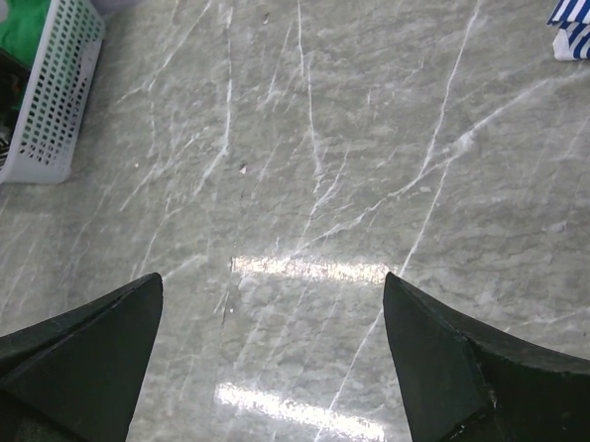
Right or left: which way to slide the gripper toward the striped cloth at x=577, y=17? Answer in a sentence.
Answer:
For alignment with the striped cloth at x=577, y=17, the direction of travel is right.
How far is the striped cloth at x=577, y=17 in front of your fingers, counting only the gripper's forward direction in inches? Roughly is fine. Answer in a sentence.
Answer:
In the gripper's forward direction, the gap from the tips to the striped cloth at x=577, y=17 measures 9 in.
